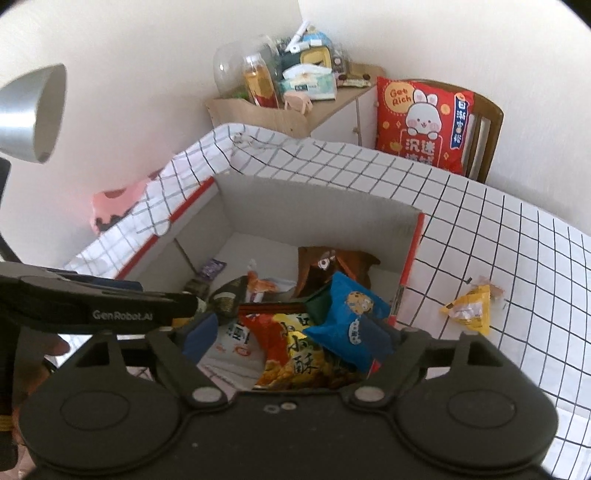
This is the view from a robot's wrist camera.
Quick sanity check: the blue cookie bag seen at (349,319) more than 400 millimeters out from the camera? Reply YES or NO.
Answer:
NO
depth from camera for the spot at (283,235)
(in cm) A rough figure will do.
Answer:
38 centimeters
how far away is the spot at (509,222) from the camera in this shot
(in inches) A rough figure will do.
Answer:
13 inches
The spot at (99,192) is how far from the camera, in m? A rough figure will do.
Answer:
0.55 meters
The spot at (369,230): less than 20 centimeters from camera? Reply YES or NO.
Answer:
NO
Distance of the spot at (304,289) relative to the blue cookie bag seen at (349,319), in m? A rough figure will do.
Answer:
0.08 meters
